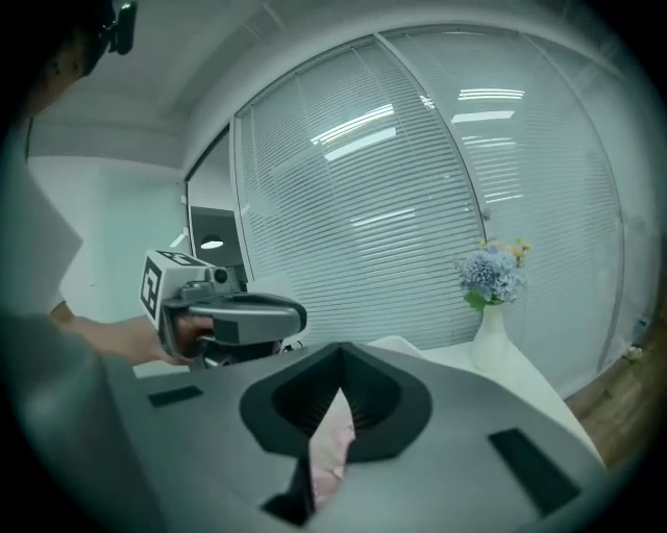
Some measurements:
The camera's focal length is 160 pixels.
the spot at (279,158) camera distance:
68.0 cm
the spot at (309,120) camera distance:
60.2 cm
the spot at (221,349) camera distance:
11.4 cm
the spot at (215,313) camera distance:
9.7 cm
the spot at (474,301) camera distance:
27.7 cm
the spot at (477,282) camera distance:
23.2 cm
